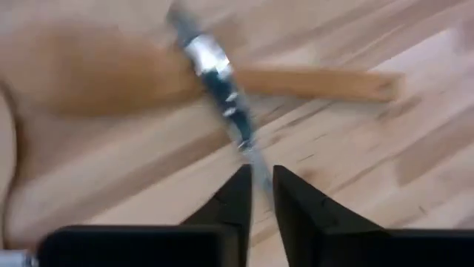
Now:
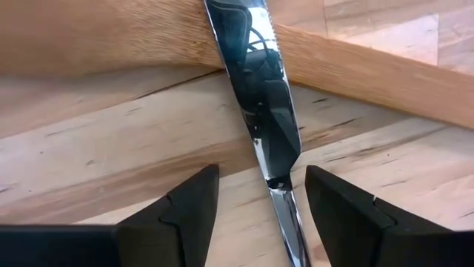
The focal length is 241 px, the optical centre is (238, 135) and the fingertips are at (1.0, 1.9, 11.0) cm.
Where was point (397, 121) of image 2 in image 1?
[306, 102]
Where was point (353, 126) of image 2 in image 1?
[283, 109]
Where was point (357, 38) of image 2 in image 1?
[273, 62]
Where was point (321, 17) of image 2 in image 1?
[253, 55]
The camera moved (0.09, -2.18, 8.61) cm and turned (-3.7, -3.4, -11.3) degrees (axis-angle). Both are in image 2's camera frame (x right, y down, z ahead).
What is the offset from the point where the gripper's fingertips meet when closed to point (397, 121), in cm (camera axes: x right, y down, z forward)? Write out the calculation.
Same point in image 1: (306, 102)
Lens distortion: small
Corrected for the turn = (306, 102) rotated by (3.7, 3.4, 11.3) degrees = (329, 101)
Disparity in x = 329 - 397 = -68 px
Pixels from centre = 329 - 238 = 91 px
Depth = (focal length · move right - pixels from centre · move ahead) / disparity = (241 · 0.09 - 91 · 8.61) / (-68) = (21.69 - 783.51) / (-68) = -761.82 / (-68) = 11.2 cm
Right of the camera = (x - centre x) · depth / focal length = (397 - 238) · 11.2 / 241 = 7.4 cm
Down from the camera = (y - centre y) · depth / focal length = (121 - 135) · 11.2 / 241 = -0.7 cm
From the fingertips = (right, down, depth) - fingertips = (7.4, -0.7, 11.2) - (1.0, 1.9, 11.0) = (6.4, -2.6, 0.2) cm
If I closed now, would that point be between the fingertips? no
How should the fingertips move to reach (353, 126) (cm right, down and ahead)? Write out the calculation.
Same point in image 1: (283, 109)
Lens distortion: small
Corrected for the turn = (283, 109) rotated by (3.7, 3.4, 11.3) degrees = (304, 104)
Disparity in x = 304 - 353 = -49 px
Pixels from centre = 304 - 238 = 66 px
Depth = (focal length · move right - pixels from centre · move ahead) / disparity = (241 · 0.09 - 66 · 8.61) / (-49) = (21.69 - 568.26) / (-49) = -546.57 / (-49) = 11.2 cm
Right of the camera = (x - centre x) · depth / focal length = (353 - 238) · 11.2 / 241 = 5.3 cm
Down from the camera = (y - centre y) · depth / focal length = (126 - 135) · 11.2 / 241 = -0.4 cm
From the fingertips = (right, down, depth) - fingertips = (5.3, -0.4, 11.2) - (1.0, 1.9, 11.0) = (4.3, -2.3, 0.2) cm
If I closed now, would that point be between the fingertips? no
